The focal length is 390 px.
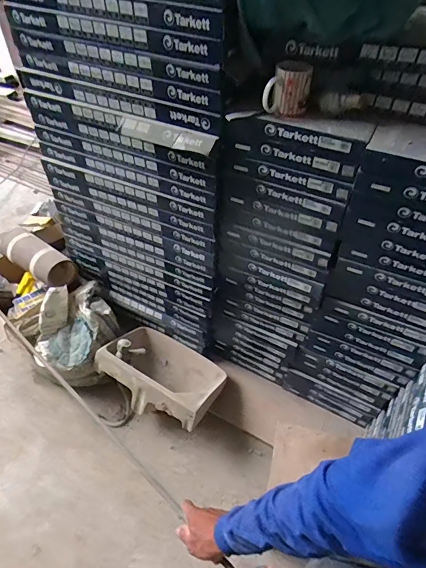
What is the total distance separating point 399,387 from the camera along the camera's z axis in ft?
4.022

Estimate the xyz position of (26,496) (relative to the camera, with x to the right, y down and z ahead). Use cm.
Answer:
(-61.1, 69.4, 128.4)

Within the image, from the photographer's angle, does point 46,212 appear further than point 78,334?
Yes

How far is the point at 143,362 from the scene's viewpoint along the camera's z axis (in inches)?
62.32

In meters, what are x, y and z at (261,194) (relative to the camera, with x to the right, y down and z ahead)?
(0.125, -0.228, 1.007)

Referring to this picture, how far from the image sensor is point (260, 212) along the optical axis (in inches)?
41.18

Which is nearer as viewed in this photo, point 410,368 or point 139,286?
point 410,368

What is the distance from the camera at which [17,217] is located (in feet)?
7.598

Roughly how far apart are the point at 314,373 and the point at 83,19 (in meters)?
1.235

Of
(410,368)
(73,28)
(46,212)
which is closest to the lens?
(73,28)

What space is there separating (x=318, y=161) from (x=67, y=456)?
1255 millimetres

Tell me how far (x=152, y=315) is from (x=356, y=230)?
0.898 m

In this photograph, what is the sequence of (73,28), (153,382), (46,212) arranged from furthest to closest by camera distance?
(46,212) → (153,382) → (73,28)

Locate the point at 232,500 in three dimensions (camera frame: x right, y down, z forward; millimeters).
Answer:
(67, 727, 1321)

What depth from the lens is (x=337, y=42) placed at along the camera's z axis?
79.0 cm

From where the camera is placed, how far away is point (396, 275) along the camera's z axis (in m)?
0.983

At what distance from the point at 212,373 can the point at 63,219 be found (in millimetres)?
805

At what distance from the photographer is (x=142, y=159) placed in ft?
3.587

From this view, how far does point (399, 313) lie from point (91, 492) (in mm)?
1111

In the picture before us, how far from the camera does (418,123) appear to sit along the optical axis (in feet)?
2.793

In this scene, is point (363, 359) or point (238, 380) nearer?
point (363, 359)

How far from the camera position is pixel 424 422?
93.9 cm

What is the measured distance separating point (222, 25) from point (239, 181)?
0.342 m
